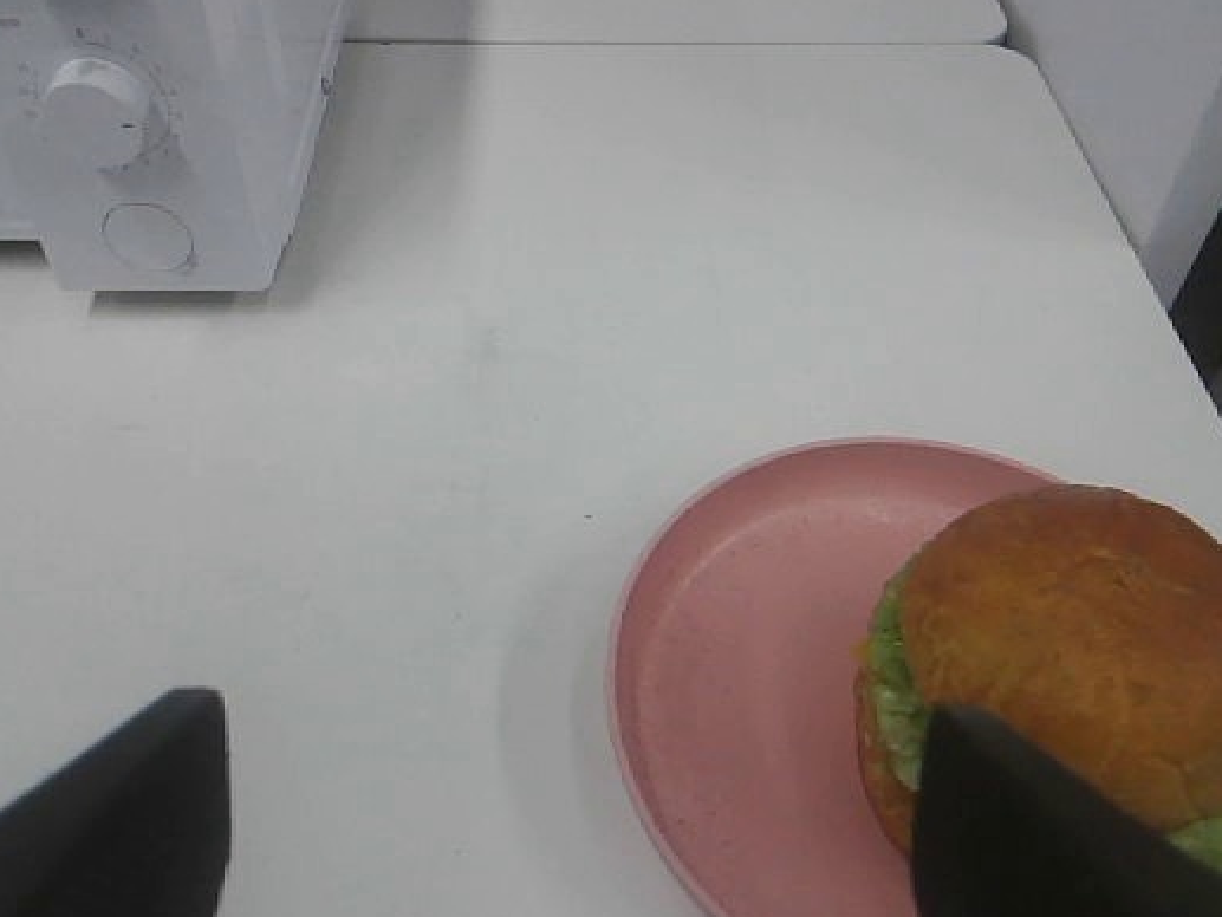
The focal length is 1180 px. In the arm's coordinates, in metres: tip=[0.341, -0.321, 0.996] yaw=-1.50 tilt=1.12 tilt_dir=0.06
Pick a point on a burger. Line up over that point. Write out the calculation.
Burger: at (1081, 646)
Where the gripper would land: below the image
Offset right in the image ≈ 0.130 m
Offset up in the image ≈ 0.112 m
Image right, in the arm's axes = (cos(yaw), sin(yaw)) = (cos(-1.50), sin(-1.50)) = (0.071, -0.997)
Image up, in the arm's axes = (-sin(yaw), cos(yaw)) = (0.997, 0.071)
Move = offset right * image right + offset up * image up = 0.130 * (0.071, -0.997) + 0.112 * (0.997, 0.071) = (0.121, -0.122) m
Goal = tip + move = (0.341, -0.321) + (0.121, -0.122) = (0.462, -0.443) m
Length of the move = sqrt(0.121^2 + (-0.122)^2) = 0.172 m
Lined up before moving (within 0.02 m)? 0.172 >= 0.02, so no
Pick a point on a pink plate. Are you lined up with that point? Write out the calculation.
Pink plate: at (741, 703)
Where the gripper would land: below the image
Offset right in the image ≈ 0.060 m
Offset up in the image ≈ 0.152 m
Image right, in the arm's axes = (cos(yaw), sin(yaw)) = (cos(-1.50), sin(-1.50)) = (0.071, -0.997)
Image up, in the arm's axes = (-sin(yaw), cos(yaw)) = (0.997, 0.071)
Move = offset right * image right + offset up * image up = 0.060 * (0.071, -0.997) + 0.152 * (0.997, 0.071) = (0.156, -0.049) m
Goal = tip + move = (0.341, -0.321) + (0.156, -0.049) = (0.497, -0.370) m
Length of the move = sqrt(0.156^2 + (-0.049)^2) = 0.164 m
Lined up (within 0.02 m)? 0.164 >= 0.02, so no
